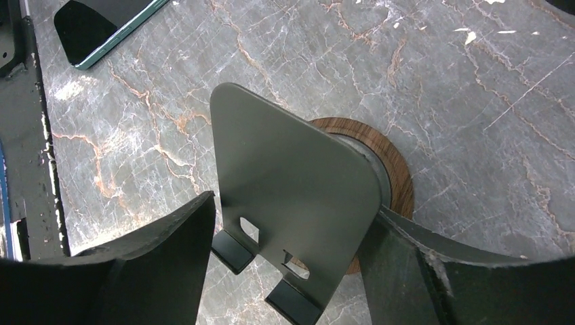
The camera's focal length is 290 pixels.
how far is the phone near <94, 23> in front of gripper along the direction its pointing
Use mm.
181 millimeters

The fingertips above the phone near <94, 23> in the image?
No

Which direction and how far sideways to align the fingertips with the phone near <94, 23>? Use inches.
Left: 6.7 inches

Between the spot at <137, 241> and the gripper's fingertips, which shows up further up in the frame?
The gripper's fingertips

